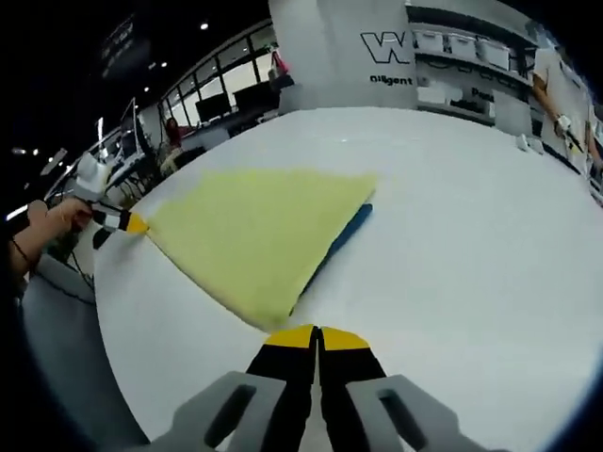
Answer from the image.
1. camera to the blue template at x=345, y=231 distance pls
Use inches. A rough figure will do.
I'd estimate 8 in.
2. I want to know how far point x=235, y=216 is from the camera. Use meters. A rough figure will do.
Roughly 0.25 m.
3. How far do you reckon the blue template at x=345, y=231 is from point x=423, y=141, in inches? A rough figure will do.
~14 in
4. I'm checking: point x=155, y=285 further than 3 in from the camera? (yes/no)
yes
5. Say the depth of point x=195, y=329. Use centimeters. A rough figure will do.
About 14 cm.
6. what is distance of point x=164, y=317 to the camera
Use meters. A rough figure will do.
Estimated at 0.15 m.
